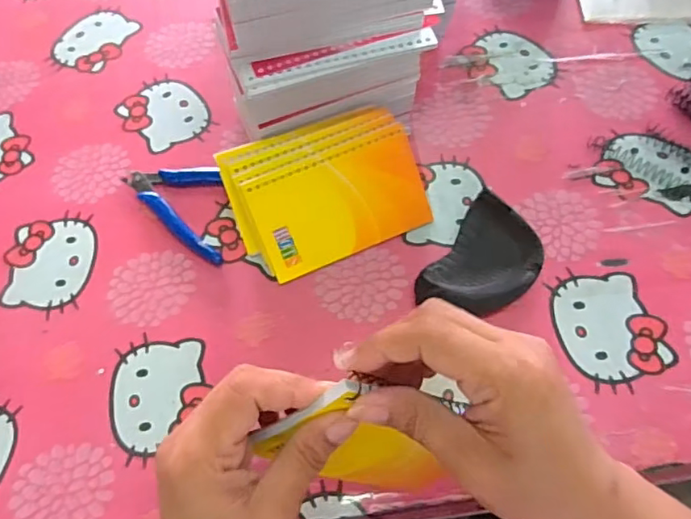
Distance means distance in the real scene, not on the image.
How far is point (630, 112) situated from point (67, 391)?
1.646ft

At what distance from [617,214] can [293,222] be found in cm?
25.3

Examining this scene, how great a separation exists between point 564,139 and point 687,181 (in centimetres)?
9.8

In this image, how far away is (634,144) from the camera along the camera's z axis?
468mm

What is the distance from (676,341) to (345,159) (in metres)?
0.27

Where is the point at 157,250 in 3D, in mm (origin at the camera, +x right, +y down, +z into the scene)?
(-151, -7, 444)

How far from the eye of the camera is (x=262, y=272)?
43.0cm

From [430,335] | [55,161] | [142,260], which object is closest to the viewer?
[430,335]

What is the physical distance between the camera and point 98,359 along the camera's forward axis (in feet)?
1.32

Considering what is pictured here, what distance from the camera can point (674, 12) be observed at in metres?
0.53

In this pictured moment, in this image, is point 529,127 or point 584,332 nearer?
point 584,332

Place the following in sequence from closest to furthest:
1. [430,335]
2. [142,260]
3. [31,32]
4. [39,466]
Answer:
[430,335] → [39,466] → [142,260] → [31,32]

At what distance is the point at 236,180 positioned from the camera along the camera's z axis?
405 millimetres

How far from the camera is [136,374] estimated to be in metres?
0.40

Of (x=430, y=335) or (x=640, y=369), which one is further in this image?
(x=640, y=369)

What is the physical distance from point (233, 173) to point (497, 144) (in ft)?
0.74

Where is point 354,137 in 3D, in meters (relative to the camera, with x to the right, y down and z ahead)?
(0.006, -0.092, 0.420)

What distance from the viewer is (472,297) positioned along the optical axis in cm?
38.7

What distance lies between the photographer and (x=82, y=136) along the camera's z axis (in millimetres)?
497

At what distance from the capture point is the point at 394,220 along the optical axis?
1.425 feet

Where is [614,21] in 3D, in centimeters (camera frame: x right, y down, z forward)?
(25.6, -22.6, 53.5)

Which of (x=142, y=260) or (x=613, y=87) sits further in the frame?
(x=613, y=87)

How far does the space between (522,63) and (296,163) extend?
0.819ft
